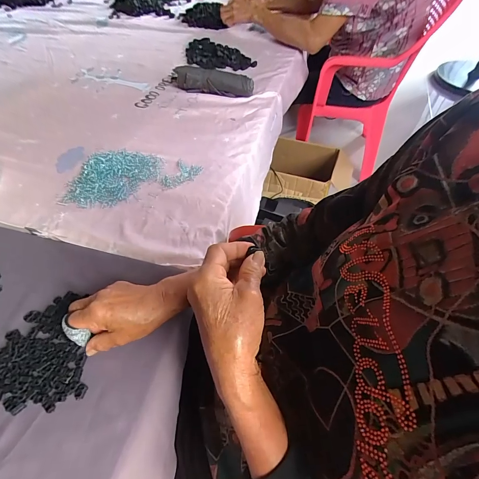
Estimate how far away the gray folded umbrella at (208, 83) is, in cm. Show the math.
Opposite edges: (172, 76), (253, 88)
Physical size ≈ 21.1 cm
Size in the image = √((253 − 172)² + (88 − 76)²) = 82 px
Focal length ≈ 290 px
Distance from the camera = focal length × physical size ÷ size in the image = 290 × 21.1 ÷ 82 = 74.6 cm
